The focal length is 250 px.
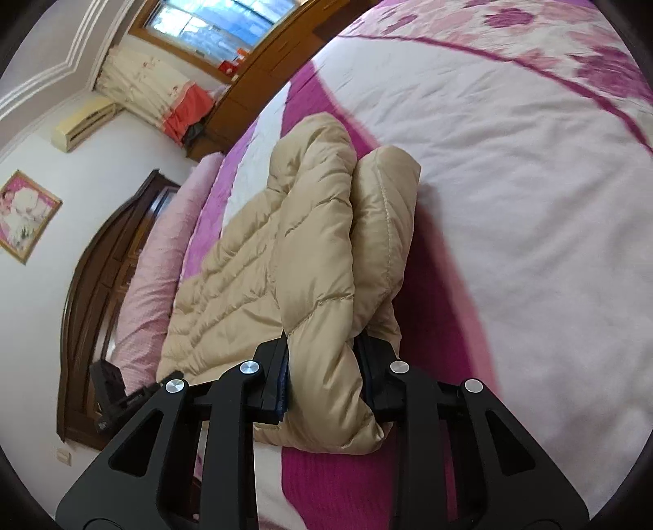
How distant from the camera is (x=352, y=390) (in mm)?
70

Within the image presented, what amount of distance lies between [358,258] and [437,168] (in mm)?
144

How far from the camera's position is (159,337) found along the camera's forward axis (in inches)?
30.64

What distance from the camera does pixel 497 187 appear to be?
0.143 metres

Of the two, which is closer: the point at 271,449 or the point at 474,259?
the point at 474,259

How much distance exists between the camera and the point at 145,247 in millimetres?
1113

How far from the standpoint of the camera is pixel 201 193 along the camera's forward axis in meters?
1.290

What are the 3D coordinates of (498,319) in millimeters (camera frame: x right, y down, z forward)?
(104, 35, 117)

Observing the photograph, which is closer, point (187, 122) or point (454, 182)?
point (454, 182)

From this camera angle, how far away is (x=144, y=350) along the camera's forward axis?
0.699 metres

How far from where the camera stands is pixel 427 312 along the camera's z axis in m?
0.156

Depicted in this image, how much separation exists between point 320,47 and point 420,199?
6.948 feet

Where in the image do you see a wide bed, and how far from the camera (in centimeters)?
(531,204), 11.9 centimeters

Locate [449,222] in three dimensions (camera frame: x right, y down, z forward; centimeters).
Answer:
(9.4, -2.8, 16.7)

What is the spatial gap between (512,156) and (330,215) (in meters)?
0.157

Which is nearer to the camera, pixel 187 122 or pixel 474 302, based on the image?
pixel 474 302

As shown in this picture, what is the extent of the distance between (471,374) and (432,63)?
37.0 cm

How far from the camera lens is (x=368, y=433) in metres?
0.065
